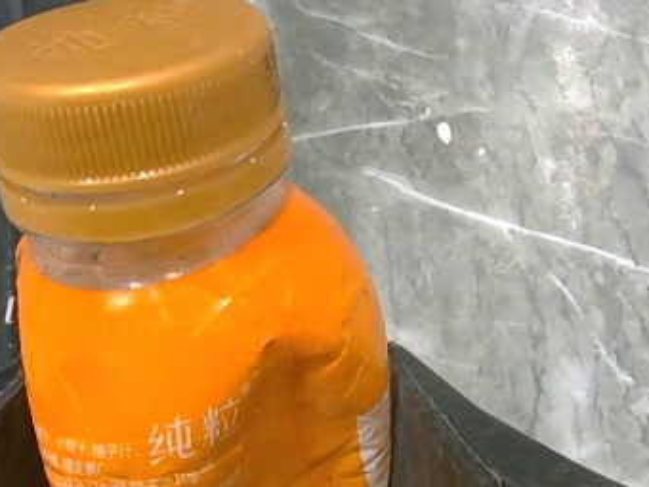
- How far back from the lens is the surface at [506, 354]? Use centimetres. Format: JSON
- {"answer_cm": 27.2}
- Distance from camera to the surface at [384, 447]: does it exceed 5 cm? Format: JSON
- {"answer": true}
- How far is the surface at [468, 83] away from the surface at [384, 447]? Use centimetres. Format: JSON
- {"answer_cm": 19.4}
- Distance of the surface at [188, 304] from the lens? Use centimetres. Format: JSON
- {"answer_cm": 9.2}
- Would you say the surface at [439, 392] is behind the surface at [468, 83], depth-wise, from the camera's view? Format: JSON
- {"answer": false}
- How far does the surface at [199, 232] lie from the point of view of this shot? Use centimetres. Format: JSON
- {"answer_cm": 9.1}
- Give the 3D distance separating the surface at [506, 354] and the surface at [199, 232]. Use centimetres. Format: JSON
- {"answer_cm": 20.2}
